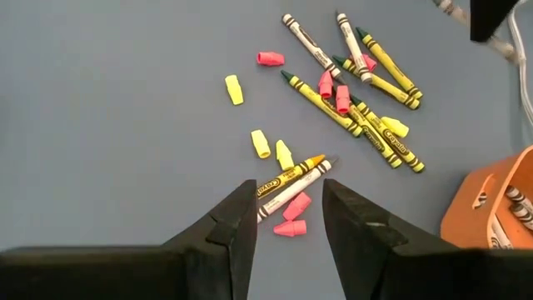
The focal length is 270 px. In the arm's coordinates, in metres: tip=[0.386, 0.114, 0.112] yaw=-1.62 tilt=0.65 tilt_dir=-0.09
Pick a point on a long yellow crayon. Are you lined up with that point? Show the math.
Long yellow crayon: pixel (371, 44)
Where the gripper would land if lowered straight down: (276, 213)
Error right in the image: about 0.091 m
Error up in the image: about 0.158 m
Image right, in the arm's axes = (cos(yaw), sin(yaw)) = (cos(-1.62), sin(-1.62)) = (-0.049, -0.999)
Image up, in the arm's axes = (-sin(yaw), cos(yaw)) = (0.999, -0.049)
Move = error right * image right + error up * image up = 0.091 * (-0.049, -0.999) + 0.158 * (0.999, -0.049) = (0.153, -0.099) m
Target = tip + move = (0.386, 0.114) + (0.153, -0.099) = (0.539, 0.015) m
Distance to move = sqrt(0.153^2 + (-0.099)^2) = 0.182 m
Lined up (within 0.02 m)? 0.182 >= 0.02, so no
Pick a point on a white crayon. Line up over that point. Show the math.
White crayon: pixel (284, 197)
Where the gripper would land if lowered straight down: (276, 213)
Error right in the image: about 0.006 m
Error up in the image: about 0.012 m
Image right, in the arm's axes = (cos(yaw), sin(yaw)) = (cos(-1.62), sin(-1.62)) = (-0.049, -0.999)
Image up, in the arm's axes = (-sin(yaw), cos(yaw)) = (0.999, -0.049)
Move = error right * image right + error up * image up = 0.006 * (-0.049, -0.999) + 0.012 * (0.999, -0.049) = (0.012, -0.007) m
Target = tip + move = (0.386, 0.114) + (0.012, -0.007) = (0.398, 0.107) m
Distance to move = sqrt(0.012^2 + (-0.007)^2) = 0.014 m
Lined up before the move (within 0.02 m)? 0.014 < 0.02, so yes
